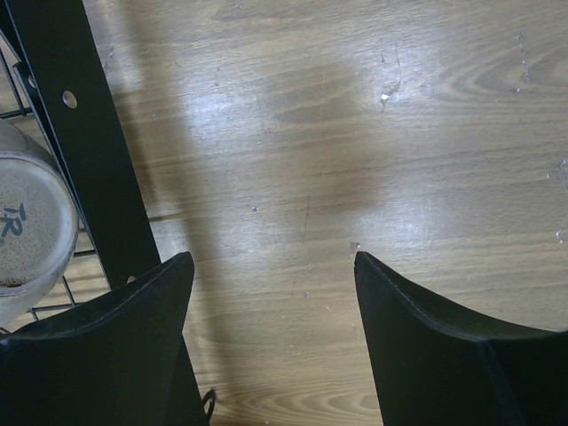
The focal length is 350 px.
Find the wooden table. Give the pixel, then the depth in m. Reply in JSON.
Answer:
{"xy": [373, 134], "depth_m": 0.197}

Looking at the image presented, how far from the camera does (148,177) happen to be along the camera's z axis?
22.5 cm

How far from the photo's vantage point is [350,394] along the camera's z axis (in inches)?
10.10

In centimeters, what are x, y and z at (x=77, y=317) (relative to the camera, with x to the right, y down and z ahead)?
(-4.9, 2.4, 8.1)

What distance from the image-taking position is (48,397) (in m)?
0.061

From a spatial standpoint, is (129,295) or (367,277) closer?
(129,295)

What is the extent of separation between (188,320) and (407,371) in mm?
202

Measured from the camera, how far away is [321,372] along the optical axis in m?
0.254

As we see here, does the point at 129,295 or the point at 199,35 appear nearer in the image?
the point at 129,295

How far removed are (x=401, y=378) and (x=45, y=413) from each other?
0.079 m

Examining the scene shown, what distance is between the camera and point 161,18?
0.193m

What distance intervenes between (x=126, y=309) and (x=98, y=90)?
0.412 feet

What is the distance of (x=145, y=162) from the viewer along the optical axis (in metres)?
0.222

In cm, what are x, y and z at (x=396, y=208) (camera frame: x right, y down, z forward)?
(6.6, -0.4, 20.9)

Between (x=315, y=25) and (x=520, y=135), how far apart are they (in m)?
0.126

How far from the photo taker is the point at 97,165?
0.530 feet

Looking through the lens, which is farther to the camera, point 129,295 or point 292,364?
point 292,364

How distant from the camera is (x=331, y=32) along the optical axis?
0.184m
